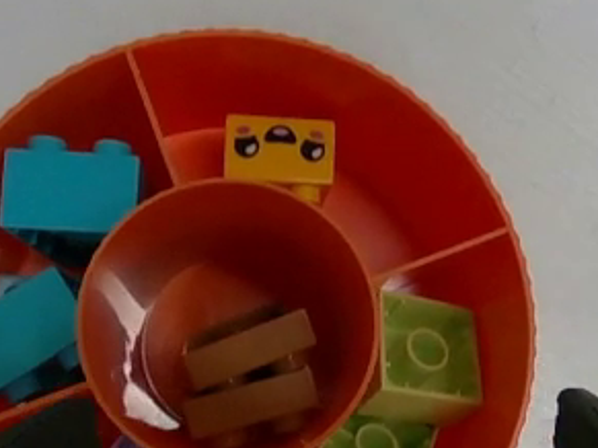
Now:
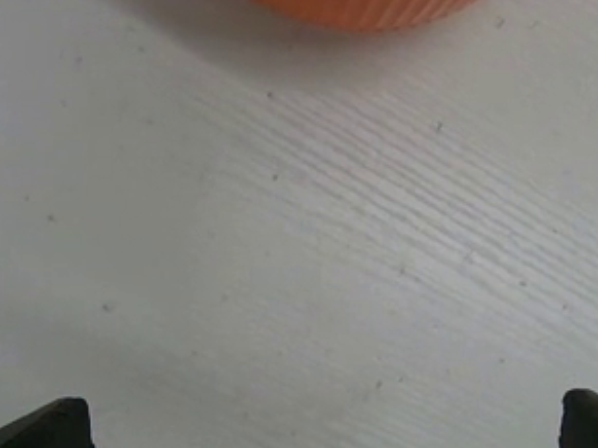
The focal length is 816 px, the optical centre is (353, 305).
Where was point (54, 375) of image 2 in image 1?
out of view
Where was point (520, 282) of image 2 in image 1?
out of view
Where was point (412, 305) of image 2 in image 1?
out of view
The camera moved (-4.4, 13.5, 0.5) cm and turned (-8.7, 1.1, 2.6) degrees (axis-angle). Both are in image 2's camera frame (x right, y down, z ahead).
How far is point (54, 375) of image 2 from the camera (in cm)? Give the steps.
Same point in image 1: out of view, so can't triangulate
Depth by eye ≈ 27.1 cm
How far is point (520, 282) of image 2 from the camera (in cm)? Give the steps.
Same point in image 1: out of view, so can't triangulate
Depth by eye ≈ 29.5 cm
